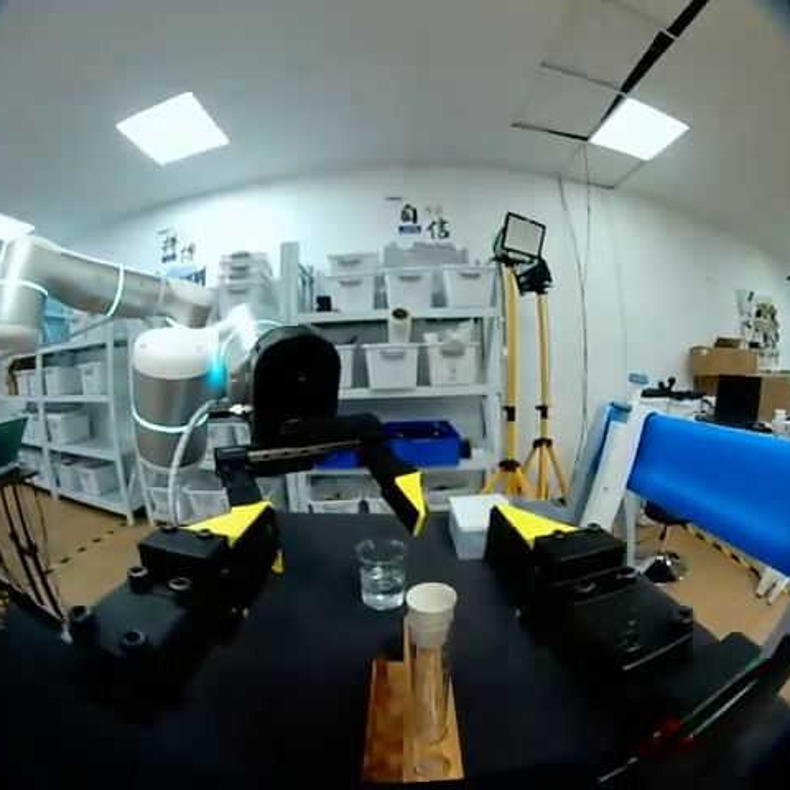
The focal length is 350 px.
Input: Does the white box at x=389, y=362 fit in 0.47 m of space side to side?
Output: Yes
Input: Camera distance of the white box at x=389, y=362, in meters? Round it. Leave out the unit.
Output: 1.8
